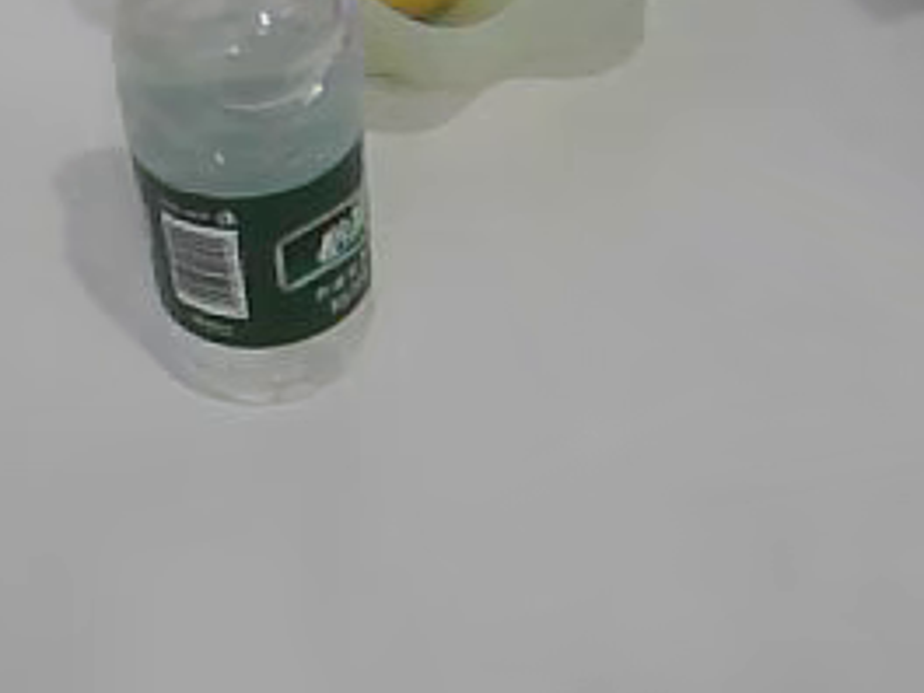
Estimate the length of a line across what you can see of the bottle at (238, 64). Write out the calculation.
Physical size ≈ 5.8 cm
Endpoints: (117, 83), (359, 46)
Size in pixels = sqrt((359 - 117)^2 + (83 - 46)^2) = 245 px
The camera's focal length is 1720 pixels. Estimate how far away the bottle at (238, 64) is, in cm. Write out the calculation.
Depth = focal length * physical size / size in pixels = 1720 * 5.8 / 245 = 40.7 cm
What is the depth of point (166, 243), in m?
0.438
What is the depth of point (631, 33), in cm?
57.6
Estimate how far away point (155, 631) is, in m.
0.428
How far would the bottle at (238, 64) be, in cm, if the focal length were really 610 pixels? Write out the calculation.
Depth = focal length * physical size / size in pixels = 610 * 5.8 / 245 = 14.4 cm
